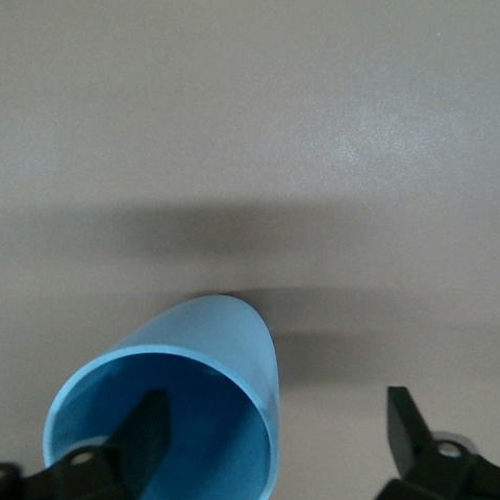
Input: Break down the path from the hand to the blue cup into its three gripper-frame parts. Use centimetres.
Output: 2.2 cm to the left, 3.0 cm up and 2.6 cm back
